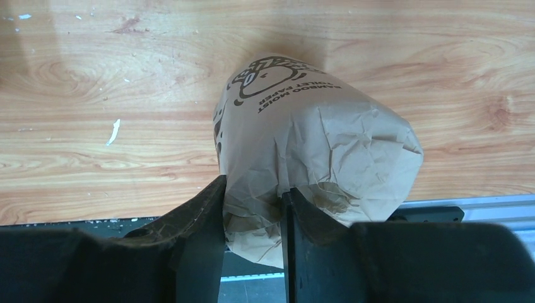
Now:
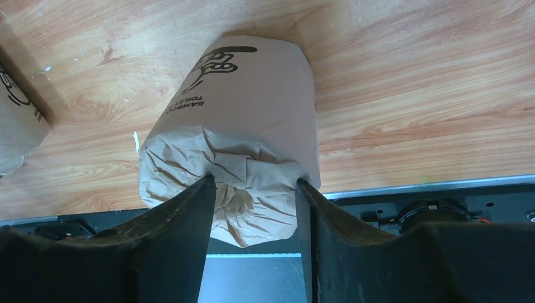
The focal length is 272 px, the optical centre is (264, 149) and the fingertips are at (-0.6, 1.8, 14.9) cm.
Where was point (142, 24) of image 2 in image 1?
[191, 5]
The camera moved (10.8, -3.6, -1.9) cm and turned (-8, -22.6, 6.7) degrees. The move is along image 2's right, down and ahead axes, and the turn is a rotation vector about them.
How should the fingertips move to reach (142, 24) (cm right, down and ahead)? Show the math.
Match in image 1: (191, 5)
Lens distortion: small
Without the rotation = (191, 5) rotated by (8, 22.6, -6.7) degrees = (279, -37)
Parallax in x = 279 - 142 = 137 px
Pixels from centre = 279 - 264 = 15 px
Depth = (focal length * move right - pixels from centre * move ahead) / parallax = (272 * 10.8 - 15 * (-1.9)) / 137 = (2937.6 - (-28.5)) / 137 = 2966.1 / 137 = 21.7 cm
Right of the camera = (x - centre x) * depth / focal length = (142 - 264) * 21.7 / 272 = -9.7 cm
Down from the camera = (y - centre y) * depth / focal length = (24 - 149) * 21.7 / 272 = -10.0 cm
From the fingertips = (right, down, depth) - fingertips = (-9.7, -10.0, 21.7) - (-0.6, 1.8, 14.9) = (-9.1, -11.8, 6.8) cm
Between the fingers? no
